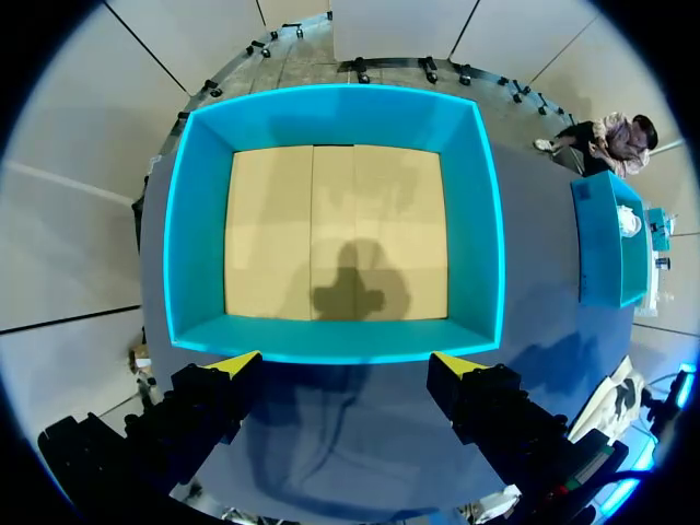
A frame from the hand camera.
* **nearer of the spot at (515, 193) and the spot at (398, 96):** the spot at (398, 96)
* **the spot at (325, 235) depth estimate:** 33.9 centimeters
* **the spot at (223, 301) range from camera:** 33.6 centimeters
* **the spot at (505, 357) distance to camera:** 34.6 centimeters
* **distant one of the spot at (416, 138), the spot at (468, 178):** the spot at (416, 138)
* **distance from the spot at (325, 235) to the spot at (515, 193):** 37.3 centimeters
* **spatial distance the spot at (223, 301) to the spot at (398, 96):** 38.6 centimeters
